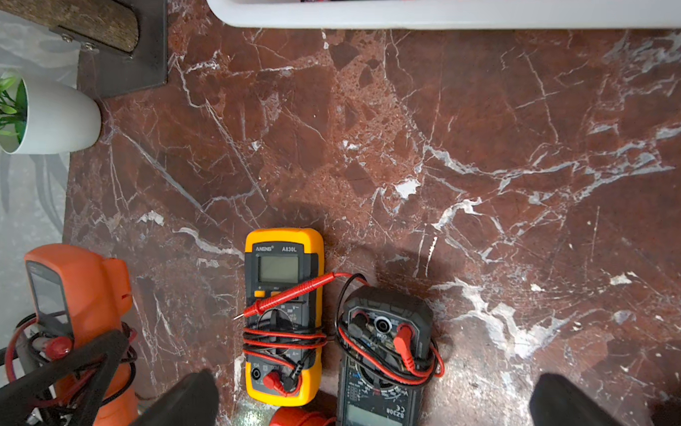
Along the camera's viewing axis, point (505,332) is 0.25m out.
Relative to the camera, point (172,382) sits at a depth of 0.45m.
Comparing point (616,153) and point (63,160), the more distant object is point (63,160).
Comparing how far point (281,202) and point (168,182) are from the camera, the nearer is point (281,202).
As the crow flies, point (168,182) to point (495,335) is 0.40m.
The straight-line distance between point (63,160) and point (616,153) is 0.73m.
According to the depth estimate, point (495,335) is 0.25m from the camera.
